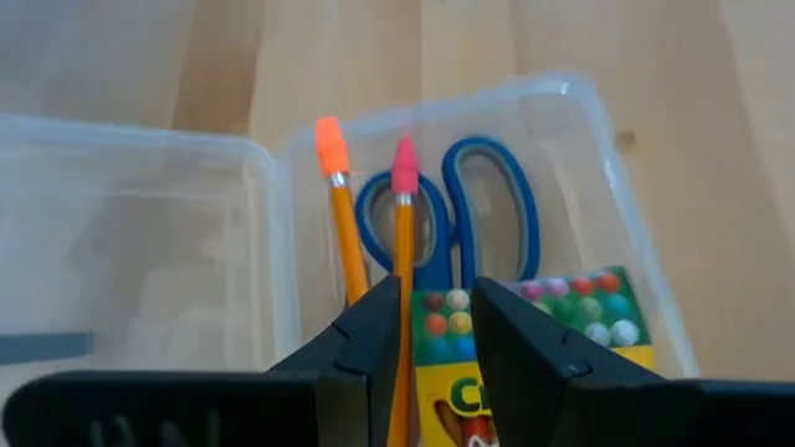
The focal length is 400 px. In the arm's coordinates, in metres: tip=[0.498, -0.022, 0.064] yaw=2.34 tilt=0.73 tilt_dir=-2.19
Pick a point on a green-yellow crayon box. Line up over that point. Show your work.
Green-yellow crayon box: at (450, 352)
Where the gripper would land: (444, 313)
Gap right in the picture ≈ 0.002 m
Gap up in the picture ≈ -0.013 m
Picture right, in the arm's axes = (cos(yaw), sin(yaw)) = (cos(2.34), sin(2.34)) = (-0.696, 0.718)
Picture up, in the arm's axes = (-sin(yaw), cos(yaw)) = (-0.718, -0.696)
Move = gap right × picture right + gap up × picture up = 0.002 × (-0.696, 0.718) + (-0.013) × (-0.718, -0.696) = (0.008, 0.010) m
Goal = tip + move = (0.498, -0.022) + (0.008, 0.010) = (0.506, -0.012) m
Distance to move = √(0.008² + 0.010²) = 0.013 m
Lined up already (within 0.02 m)? 0.013 < 0.02, so yes
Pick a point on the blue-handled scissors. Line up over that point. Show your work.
Blue-handled scissors: at (490, 212)
Where the gripper would land: (444, 313)
Gap right in the picture ≈ 0.020 m
Gap up in the picture ≈ 0.049 m
Picture right, in the arm's axes = (cos(yaw), sin(yaw)) = (cos(2.34), sin(2.34)) = (-0.696, 0.718)
Picture up, in the arm's axes = (-sin(yaw), cos(yaw)) = (-0.718, -0.696)
Move = gap right × picture right + gap up × picture up = 0.020 × (-0.696, 0.718) + 0.049 × (-0.718, -0.696) = (-0.049, -0.020) m
Goal = tip + move = (0.498, -0.022) + (-0.049, -0.020) = (0.449, -0.042) m
Distance to move = √((-0.049)² + (-0.020)²) = 0.053 m
Lined up already (within 0.02 m)? 0.053 ≥ 0.02, so no
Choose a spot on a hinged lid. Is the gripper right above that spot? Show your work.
Hinged lid: at (124, 236)
Where the gripper would land: (444, 313)
Gap right in the picture ≈ -0.172 m
Gap up in the picture ≈ 0.051 m
Picture right, in the arm's axes = (cos(yaw), sin(yaw)) = (cos(2.34), sin(2.34)) = (-0.696, 0.718)
Picture up, in the arm's axes = (-sin(yaw), cos(yaw)) = (-0.718, -0.696)
Move = gap right × picture right + gap up × picture up = -0.172 × (-0.696, 0.718) + 0.051 × (-0.718, -0.696) = (0.083, -0.159) m
Goal = tip + move = (0.498, -0.022) + (0.083, -0.159) = (0.581, -0.181) m
Distance to move = √(0.083² + (-0.159)²) = 0.179 m
Lined up (within 0.02 m)? 0.179 ≥ 0.02, so no
